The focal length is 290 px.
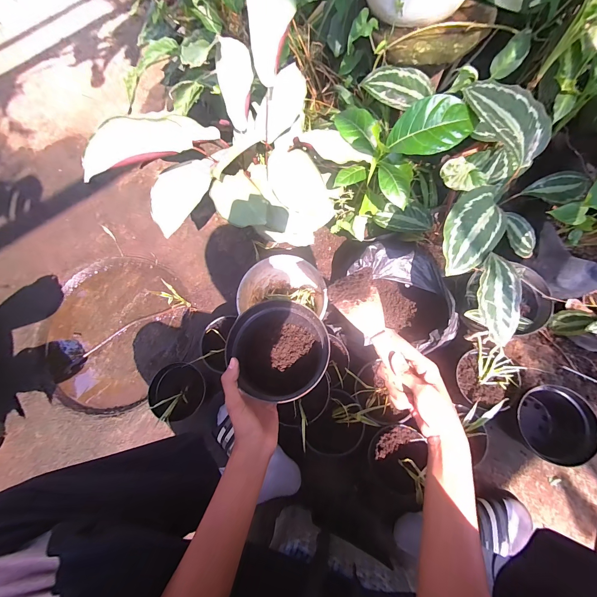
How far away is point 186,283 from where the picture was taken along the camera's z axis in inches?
34.24

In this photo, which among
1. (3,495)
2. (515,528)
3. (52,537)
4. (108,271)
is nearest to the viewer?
(52,537)

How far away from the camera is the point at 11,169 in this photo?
3.633 ft

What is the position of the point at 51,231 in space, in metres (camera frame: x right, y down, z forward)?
(-0.794, -0.217, 0.939)

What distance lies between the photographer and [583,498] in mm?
606

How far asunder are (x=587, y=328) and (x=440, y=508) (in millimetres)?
584

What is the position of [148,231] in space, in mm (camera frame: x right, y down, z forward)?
(-481, -216, 929)

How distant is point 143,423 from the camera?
73.6 cm

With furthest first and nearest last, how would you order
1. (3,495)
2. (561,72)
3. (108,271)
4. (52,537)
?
(108,271) > (561,72) > (3,495) > (52,537)

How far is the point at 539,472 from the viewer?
630 millimetres

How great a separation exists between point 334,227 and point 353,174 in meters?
0.12

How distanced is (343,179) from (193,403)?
585mm

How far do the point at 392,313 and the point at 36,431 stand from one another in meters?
0.96

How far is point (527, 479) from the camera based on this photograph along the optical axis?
0.63m

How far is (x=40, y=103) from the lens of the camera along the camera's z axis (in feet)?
3.70

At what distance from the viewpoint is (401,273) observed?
25.85 inches

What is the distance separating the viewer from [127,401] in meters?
0.78

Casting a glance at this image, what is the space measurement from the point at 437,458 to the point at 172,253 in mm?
855

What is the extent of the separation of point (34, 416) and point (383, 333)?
90.4 centimetres

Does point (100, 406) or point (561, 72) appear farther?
point (100, 406)

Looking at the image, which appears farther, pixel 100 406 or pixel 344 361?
pixel 100 406

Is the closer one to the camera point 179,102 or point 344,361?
point 344,361

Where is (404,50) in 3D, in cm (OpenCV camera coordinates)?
(21.6, -50.2, 57.3)
